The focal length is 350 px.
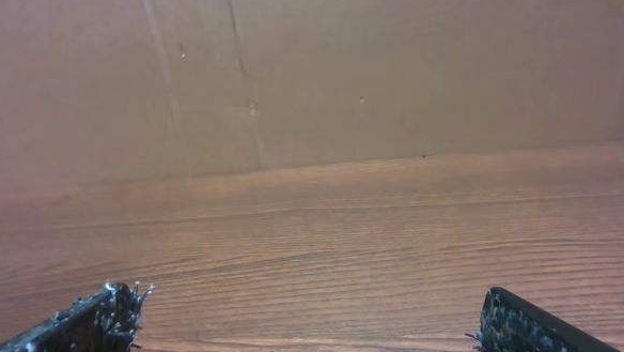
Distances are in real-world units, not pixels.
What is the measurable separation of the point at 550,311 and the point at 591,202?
0.21 meters

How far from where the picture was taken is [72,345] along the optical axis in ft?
0.22

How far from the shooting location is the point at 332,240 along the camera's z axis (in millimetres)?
429

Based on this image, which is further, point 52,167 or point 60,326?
point 52,167

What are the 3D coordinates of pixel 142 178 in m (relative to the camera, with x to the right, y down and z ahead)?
(-0.336, 0.004, 0.689)

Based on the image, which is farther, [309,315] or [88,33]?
[88,33]

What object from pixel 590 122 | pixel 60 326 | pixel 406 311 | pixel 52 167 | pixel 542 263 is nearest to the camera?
pixel 60 326

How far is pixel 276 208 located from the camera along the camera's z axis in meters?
0.52

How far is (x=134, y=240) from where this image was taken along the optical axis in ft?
1.60

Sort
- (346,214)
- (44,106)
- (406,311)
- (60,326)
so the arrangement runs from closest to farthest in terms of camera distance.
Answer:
(60,326) < (406,311) < (346,214) < (44,106)

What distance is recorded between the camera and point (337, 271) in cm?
37.8

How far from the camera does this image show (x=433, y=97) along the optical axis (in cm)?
57.5

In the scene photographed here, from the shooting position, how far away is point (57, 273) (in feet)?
1.45

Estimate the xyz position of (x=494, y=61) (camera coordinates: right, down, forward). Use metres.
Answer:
(0.289, -0.181, 0.543)

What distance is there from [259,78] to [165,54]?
0.540 ft

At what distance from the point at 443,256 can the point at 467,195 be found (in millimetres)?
140

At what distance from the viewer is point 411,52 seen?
54.9cm

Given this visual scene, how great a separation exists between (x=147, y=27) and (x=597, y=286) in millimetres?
686

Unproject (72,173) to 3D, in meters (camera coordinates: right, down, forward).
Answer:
(-0.486, -0.005, 0.701)

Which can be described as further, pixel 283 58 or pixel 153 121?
pixel 153 121

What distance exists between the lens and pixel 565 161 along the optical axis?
531 millimetres

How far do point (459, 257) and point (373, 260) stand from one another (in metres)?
0.09

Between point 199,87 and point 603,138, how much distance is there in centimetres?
69.4
